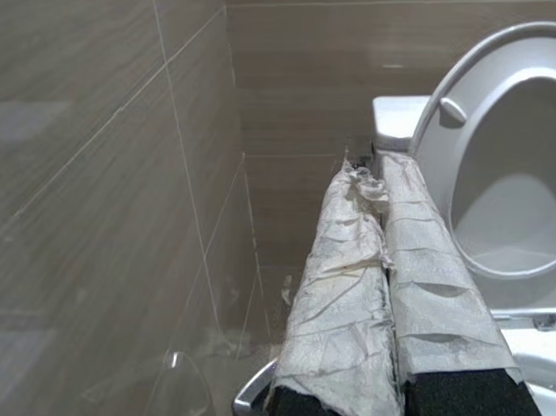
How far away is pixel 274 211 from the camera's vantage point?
1.186 meters

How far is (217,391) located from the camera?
90.1cm

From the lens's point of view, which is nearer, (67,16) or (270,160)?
(67,16)

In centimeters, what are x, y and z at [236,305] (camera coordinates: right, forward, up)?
(-8.0, 106.1, -19.9)

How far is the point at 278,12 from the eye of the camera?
93.4 centimetres

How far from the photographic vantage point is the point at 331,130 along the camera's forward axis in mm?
1057

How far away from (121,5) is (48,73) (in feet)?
0.515

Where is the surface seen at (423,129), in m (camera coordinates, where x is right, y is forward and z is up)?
(0.211, 0.725, 0.114)

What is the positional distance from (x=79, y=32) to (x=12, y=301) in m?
0.227

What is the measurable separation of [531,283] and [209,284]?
20.76 inches

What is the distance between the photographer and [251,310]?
1205mm

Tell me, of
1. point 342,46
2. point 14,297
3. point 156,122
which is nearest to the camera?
point 14,297

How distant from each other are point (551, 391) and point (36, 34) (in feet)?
2.878

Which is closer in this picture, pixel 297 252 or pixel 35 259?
pixel 35 259

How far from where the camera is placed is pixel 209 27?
33.13 inches

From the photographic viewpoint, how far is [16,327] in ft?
1.213

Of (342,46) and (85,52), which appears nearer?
(85,52)

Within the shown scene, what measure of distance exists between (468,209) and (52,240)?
607mm

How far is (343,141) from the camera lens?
1.072 meters

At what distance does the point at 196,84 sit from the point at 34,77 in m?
0.402

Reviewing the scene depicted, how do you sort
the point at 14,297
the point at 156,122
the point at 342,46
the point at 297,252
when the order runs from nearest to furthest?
the point at 14,297 → the point at 156,122 → the point at 342,46 → the point at 297,252

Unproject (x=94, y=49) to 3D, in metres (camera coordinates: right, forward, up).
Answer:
(-0.162, 0.472, 0.141)

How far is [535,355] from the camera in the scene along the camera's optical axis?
31.70 inches
